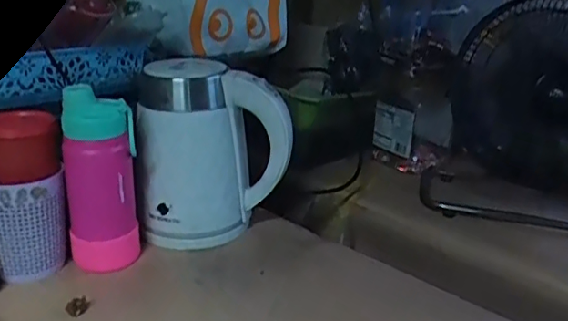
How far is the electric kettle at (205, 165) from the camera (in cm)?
71.4
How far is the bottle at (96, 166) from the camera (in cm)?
63.2
